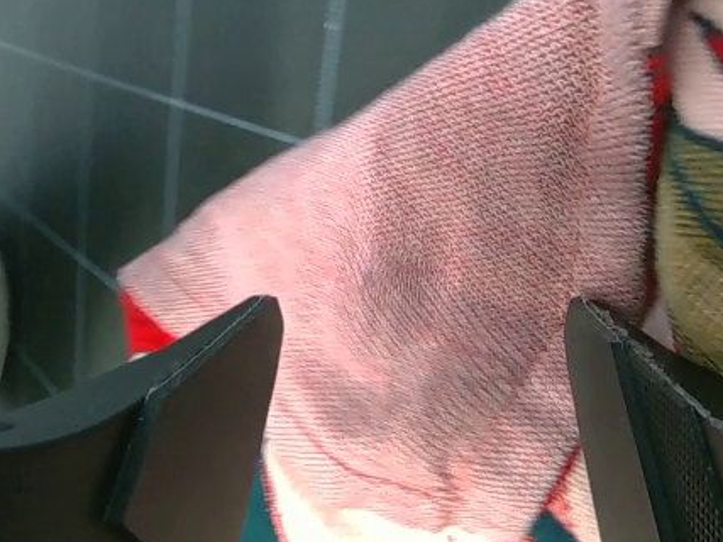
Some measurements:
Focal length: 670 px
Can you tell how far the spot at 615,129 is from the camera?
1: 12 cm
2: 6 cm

1

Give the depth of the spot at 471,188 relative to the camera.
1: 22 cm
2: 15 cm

2

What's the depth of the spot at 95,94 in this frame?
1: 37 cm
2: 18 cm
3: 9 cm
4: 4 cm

1

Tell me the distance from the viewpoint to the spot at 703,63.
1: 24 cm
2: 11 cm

2

